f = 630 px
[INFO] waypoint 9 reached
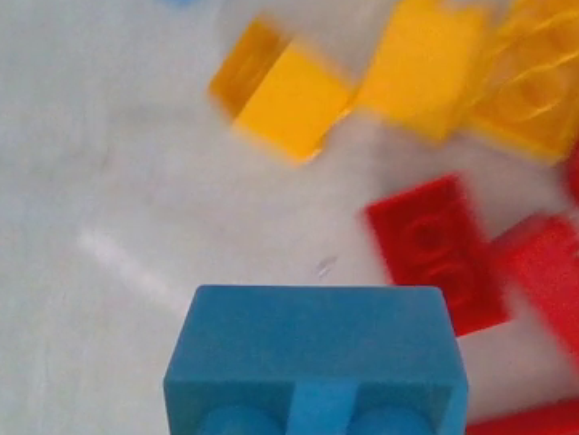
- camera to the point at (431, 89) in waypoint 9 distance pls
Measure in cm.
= 19.2
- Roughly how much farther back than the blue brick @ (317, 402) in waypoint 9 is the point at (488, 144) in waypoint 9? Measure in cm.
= 13.6
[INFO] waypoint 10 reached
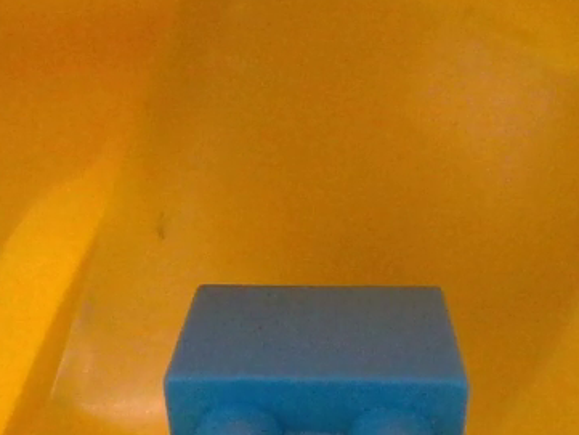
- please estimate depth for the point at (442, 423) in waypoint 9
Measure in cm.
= 6.7
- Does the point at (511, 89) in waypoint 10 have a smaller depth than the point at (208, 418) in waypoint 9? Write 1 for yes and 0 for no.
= 0
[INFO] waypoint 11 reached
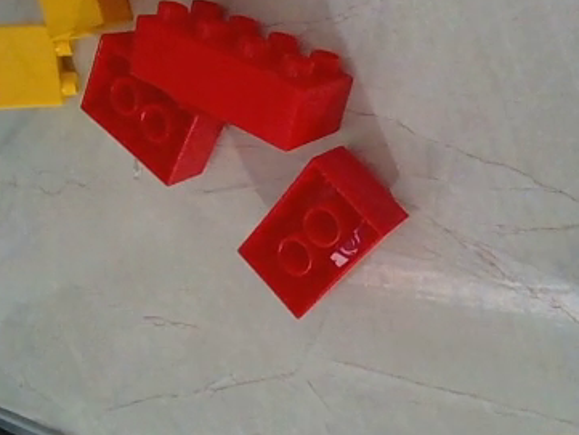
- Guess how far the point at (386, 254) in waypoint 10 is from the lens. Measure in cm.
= 12.9
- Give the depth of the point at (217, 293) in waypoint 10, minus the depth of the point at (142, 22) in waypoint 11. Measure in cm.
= -11.2
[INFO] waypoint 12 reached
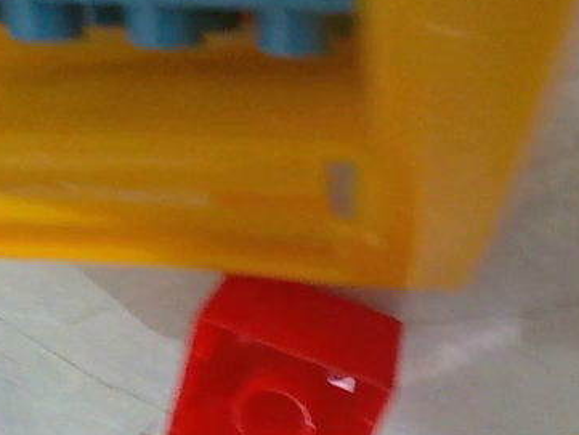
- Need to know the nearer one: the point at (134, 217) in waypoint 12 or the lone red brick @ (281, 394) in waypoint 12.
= point at (134, 217) in waypoint 12
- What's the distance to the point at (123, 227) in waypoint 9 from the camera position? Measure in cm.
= 23.6
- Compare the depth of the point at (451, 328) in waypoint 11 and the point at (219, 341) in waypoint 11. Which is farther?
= point at (219, 341) in waypoint 11
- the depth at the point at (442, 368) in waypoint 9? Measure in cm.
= 6.8
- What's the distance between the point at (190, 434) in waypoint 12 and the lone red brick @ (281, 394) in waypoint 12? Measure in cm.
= 1.8
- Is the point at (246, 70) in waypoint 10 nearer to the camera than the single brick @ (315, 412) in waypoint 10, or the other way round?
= single brick @ (315, 412) in waypoint 10
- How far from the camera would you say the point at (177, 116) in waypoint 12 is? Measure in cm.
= 6.8
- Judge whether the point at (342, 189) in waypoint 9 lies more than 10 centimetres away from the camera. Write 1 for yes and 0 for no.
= 1
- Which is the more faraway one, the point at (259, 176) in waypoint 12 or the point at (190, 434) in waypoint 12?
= point at (190, 434) in waypoint 12
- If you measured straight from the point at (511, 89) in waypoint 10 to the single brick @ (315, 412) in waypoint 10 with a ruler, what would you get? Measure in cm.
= 7.7
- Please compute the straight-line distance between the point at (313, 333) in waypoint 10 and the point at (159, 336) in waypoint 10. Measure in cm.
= 7.0
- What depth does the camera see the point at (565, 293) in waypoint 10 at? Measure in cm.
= 12.8
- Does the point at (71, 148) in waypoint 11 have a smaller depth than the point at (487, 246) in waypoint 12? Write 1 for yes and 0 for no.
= 0
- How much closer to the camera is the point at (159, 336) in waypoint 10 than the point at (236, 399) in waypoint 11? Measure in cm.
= 13.8
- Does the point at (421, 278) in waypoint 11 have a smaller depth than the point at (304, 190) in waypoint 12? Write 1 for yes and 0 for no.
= 0
